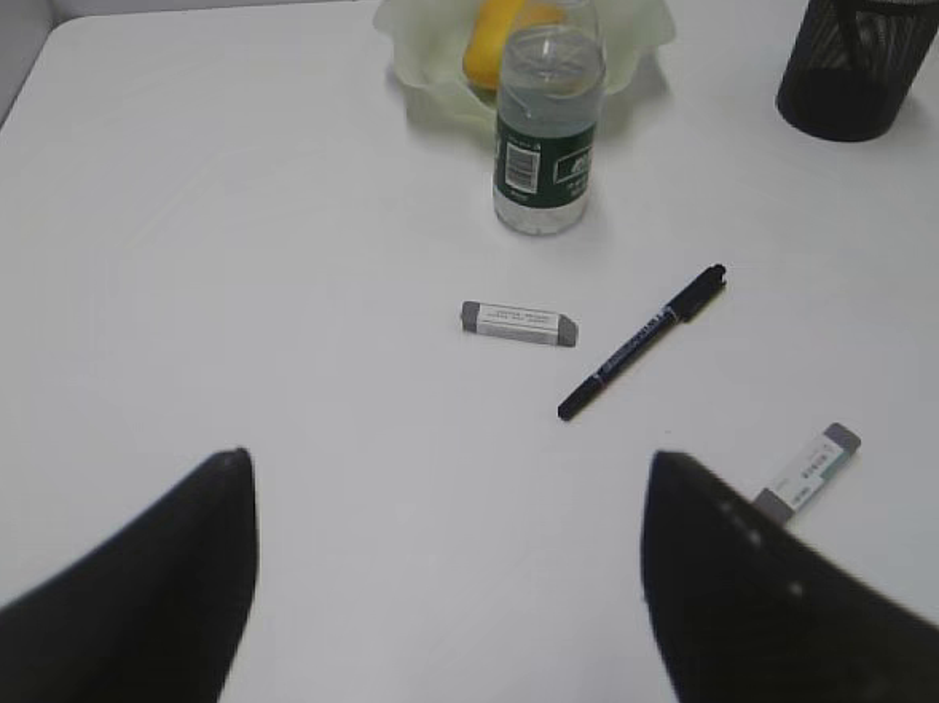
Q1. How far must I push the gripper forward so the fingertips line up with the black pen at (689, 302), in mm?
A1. 313 mm

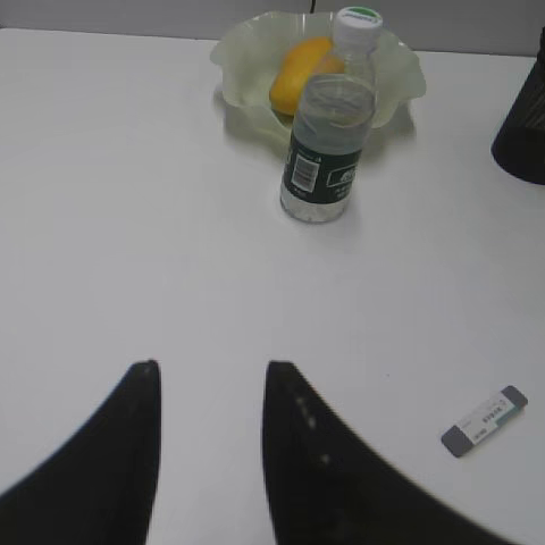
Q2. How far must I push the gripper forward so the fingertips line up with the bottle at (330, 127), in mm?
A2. 322 mm

